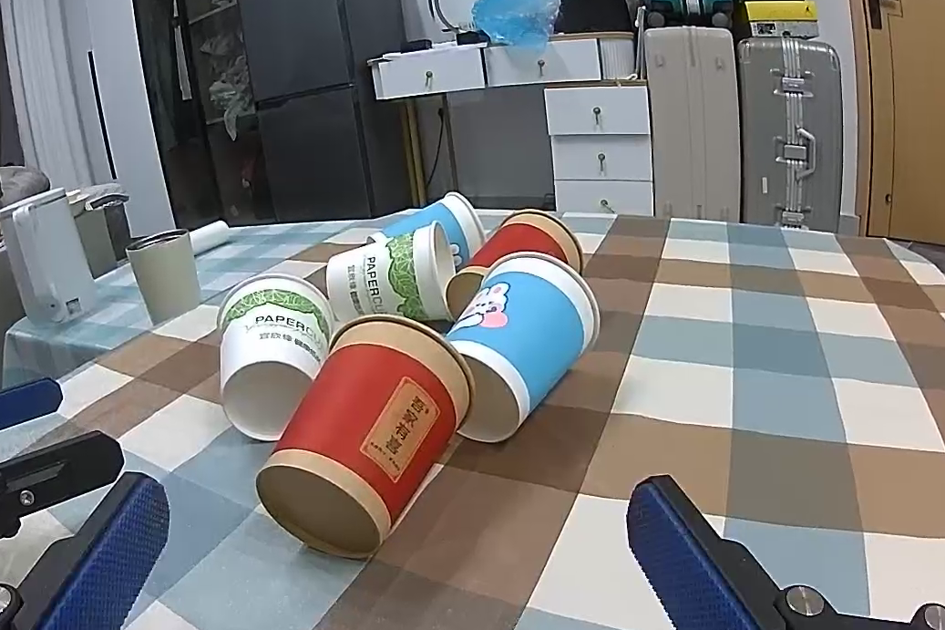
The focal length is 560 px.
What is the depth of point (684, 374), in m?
0.307
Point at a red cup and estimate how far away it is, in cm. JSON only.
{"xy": [368, 440], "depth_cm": 20.8}
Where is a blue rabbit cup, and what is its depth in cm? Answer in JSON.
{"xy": [523, 345], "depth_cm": 26.4}
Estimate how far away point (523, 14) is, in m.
2.259
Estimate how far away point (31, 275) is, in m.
0.857
